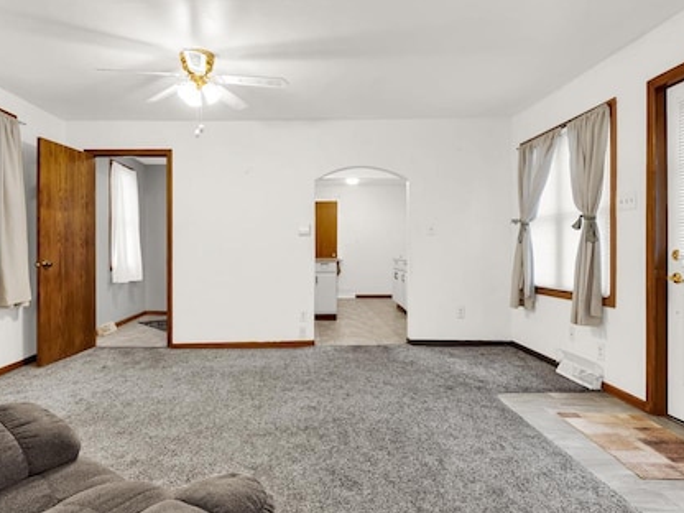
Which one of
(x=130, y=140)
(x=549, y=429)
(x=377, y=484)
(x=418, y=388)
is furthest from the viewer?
(x=130, y=140)

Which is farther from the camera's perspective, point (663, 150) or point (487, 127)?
point (487, 127)

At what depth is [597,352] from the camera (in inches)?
144

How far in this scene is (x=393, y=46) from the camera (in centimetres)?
313

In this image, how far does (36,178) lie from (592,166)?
193 inches

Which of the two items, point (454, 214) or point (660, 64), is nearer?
point (660, 64)

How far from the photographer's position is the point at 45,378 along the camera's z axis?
3533 millimetres

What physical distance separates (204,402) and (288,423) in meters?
0.73

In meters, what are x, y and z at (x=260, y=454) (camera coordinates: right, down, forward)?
(-0.44, 1.05, 2.32)

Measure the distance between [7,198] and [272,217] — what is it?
8.10ft

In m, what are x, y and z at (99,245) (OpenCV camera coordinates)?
(-3.29, -0.14, 5.69)

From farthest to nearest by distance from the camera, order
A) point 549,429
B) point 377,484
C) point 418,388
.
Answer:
point 418,388, point 549,429, point 377,484

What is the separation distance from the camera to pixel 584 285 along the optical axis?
3586 mm

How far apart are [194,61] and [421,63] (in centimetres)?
171

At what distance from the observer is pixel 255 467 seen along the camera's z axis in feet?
7.15

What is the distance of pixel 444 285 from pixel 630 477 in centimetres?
293

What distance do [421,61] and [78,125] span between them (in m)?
3.75

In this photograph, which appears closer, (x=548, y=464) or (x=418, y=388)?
(x=548, y=464)

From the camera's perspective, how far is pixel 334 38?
9.74 feet

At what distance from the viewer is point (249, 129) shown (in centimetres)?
480

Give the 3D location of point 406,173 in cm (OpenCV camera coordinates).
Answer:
(71, -93, 500)

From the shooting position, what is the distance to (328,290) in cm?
699

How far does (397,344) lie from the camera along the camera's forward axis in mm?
5112
